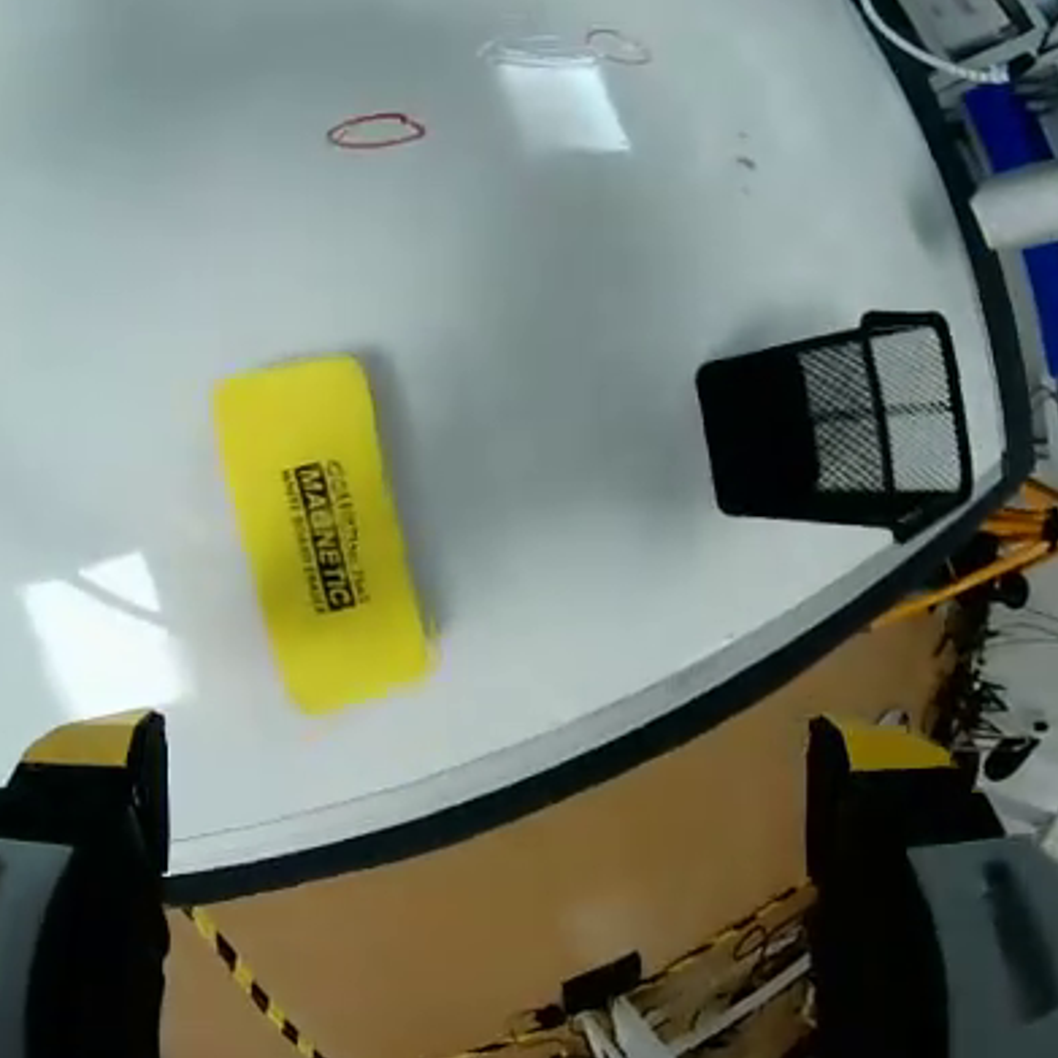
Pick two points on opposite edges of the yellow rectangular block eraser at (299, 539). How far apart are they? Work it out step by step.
Real size ≈ 4.7 cm
Endpoints: (248, 551), (396, 517)
Size in pixels = √((396 − 248)² + (551 − 517)²) = 152 px
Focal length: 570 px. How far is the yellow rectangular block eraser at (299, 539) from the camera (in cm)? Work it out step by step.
Depth = focal length × real size / size in pixels = 570 × 4.7 / 152 = 17.6 cm
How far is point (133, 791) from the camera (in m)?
0.071
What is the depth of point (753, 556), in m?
0.255
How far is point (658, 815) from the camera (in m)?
1.155
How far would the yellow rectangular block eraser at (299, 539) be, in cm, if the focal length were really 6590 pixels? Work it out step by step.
Depth = focal length × real size / size in pixels = 6590 × 4.7 / 152 = 203.8 cm
